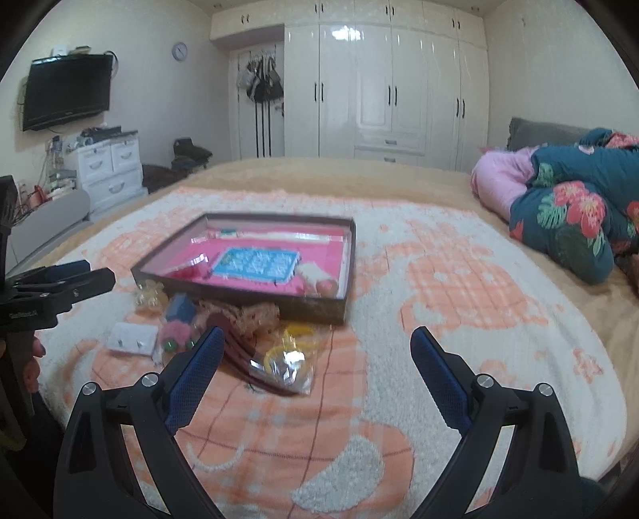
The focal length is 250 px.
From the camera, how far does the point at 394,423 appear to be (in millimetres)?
149

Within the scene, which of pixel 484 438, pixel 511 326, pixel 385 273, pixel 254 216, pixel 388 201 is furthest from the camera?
pixel 388 201

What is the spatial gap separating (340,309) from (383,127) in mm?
2665

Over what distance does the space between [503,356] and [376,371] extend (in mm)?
145

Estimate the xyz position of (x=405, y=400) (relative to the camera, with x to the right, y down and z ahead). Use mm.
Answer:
(70, 114, 167)

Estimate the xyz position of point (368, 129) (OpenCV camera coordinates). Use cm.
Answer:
(54.0, -142.3, 238.6)

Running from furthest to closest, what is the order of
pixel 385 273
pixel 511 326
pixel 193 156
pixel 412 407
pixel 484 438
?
1. pixel 193 156
2. pixel 385 273
3. pixel 511 326
4. pixel 412 407
5. pixel 484 438

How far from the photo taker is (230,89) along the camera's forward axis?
108.01 inches

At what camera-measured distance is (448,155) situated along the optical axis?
2.344 meters

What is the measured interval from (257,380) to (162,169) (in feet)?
6.372

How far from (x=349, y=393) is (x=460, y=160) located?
2966 millimetres

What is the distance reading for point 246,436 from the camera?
0.138 metres

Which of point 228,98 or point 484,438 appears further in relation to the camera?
point 228,98

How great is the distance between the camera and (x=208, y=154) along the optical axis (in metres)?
2.187

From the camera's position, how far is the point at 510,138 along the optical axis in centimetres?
143.7

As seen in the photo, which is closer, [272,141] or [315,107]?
[315,107]

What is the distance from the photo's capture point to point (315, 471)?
0.118m

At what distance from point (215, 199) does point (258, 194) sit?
0.133 metres

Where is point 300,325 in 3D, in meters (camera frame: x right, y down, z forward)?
(-0.019, 0.067, 0.240)

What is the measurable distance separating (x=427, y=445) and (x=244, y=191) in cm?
78.4

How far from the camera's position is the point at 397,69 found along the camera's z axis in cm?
198.0

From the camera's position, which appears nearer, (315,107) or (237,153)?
(315,107)

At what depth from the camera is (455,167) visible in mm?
2386
